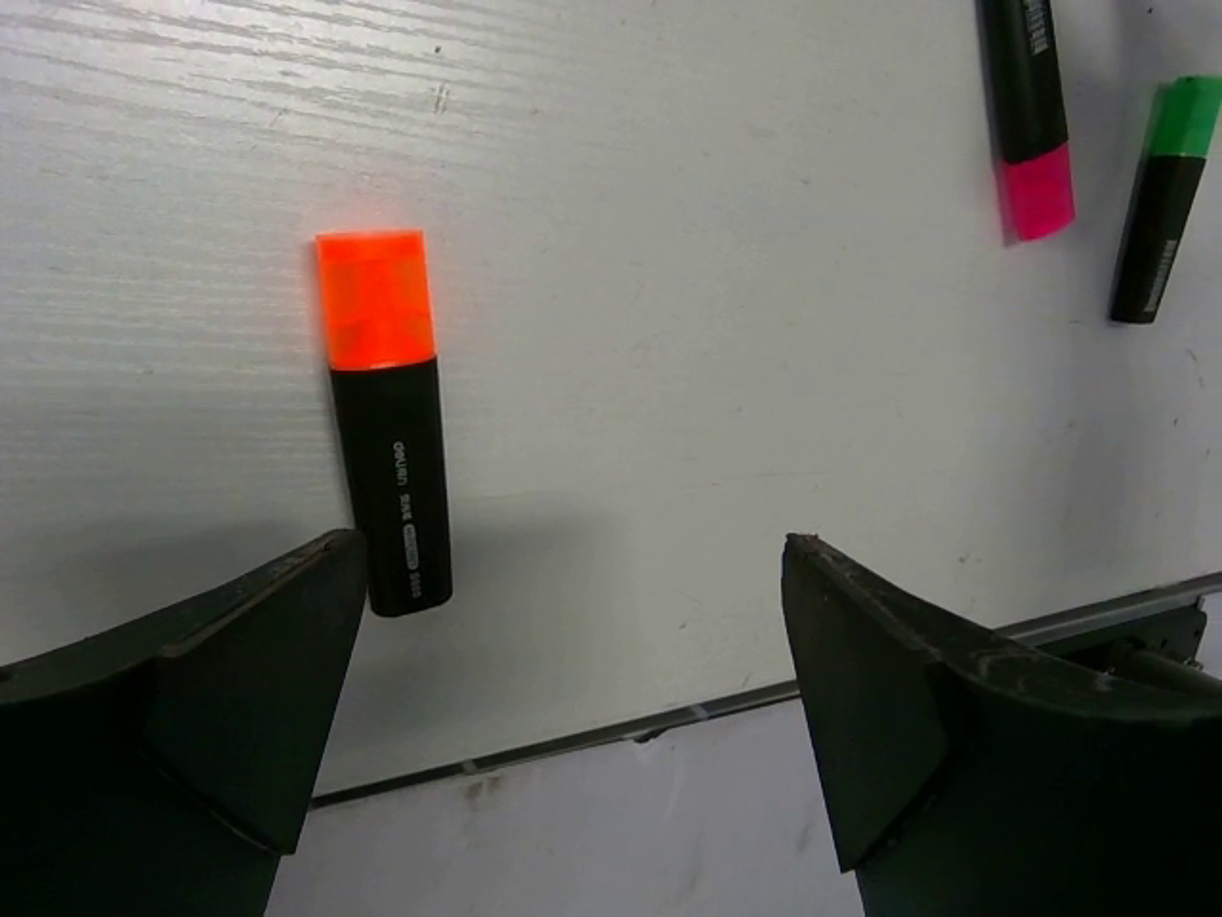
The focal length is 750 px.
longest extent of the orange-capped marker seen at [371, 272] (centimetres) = 10.3
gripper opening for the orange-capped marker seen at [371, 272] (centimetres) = 2.6
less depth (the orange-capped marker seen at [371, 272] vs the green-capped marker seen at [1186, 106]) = orange-capped marker
